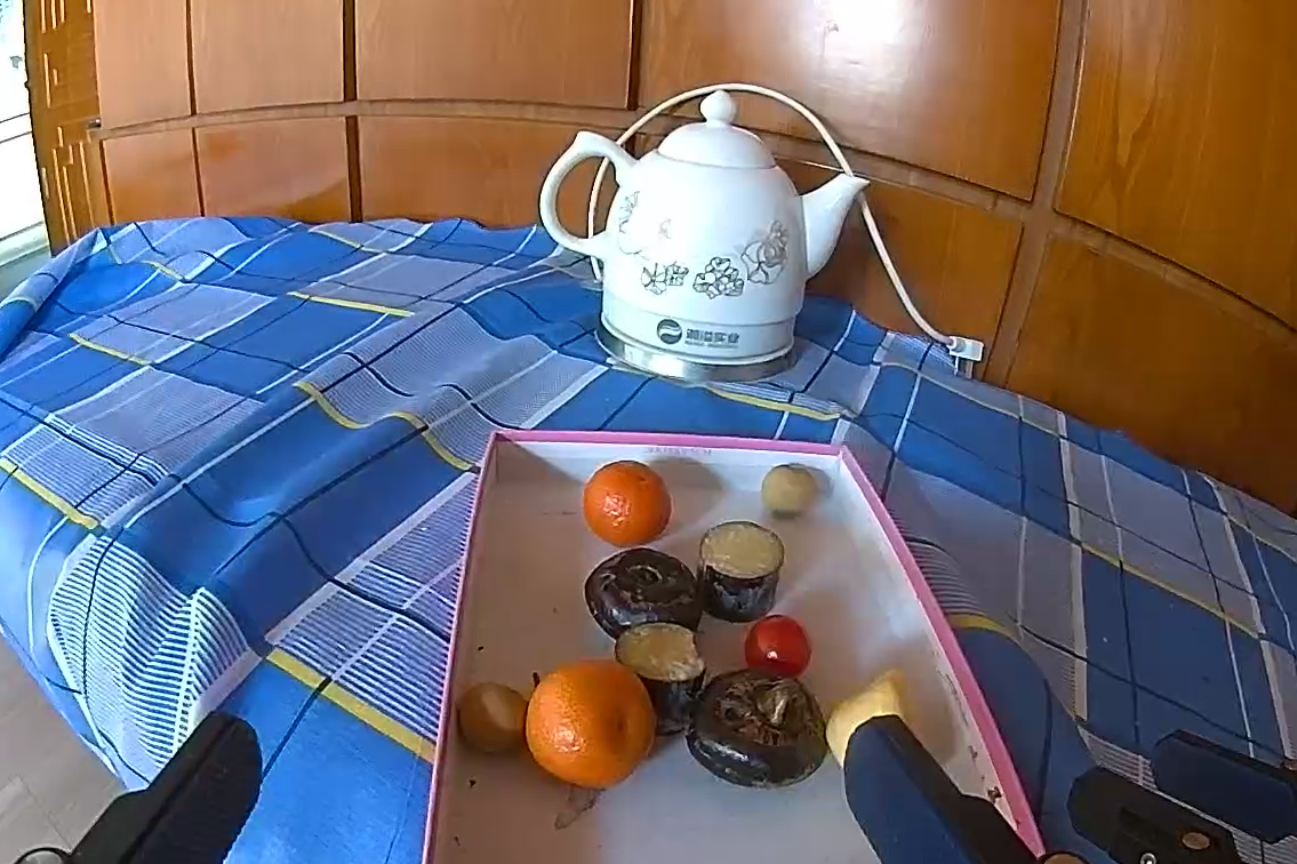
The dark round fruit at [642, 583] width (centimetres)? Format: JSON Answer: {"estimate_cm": 4}
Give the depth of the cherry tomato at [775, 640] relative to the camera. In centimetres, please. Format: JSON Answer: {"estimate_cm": 25}
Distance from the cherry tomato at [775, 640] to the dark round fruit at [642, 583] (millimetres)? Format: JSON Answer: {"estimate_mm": 55}
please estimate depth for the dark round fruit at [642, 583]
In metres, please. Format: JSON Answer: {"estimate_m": 0.27}
